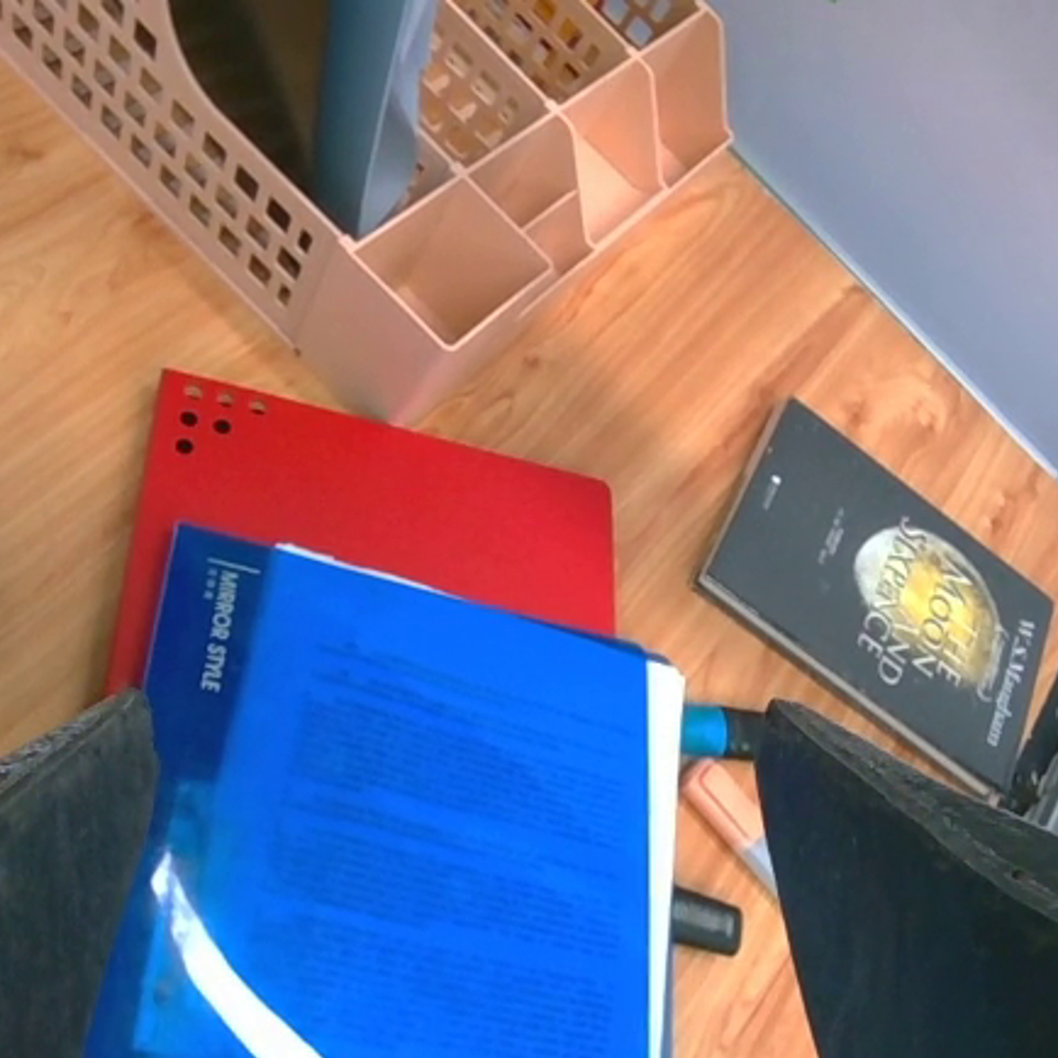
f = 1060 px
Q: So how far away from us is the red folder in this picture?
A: ~0.485 meters
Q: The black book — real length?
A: ~0.217 meters
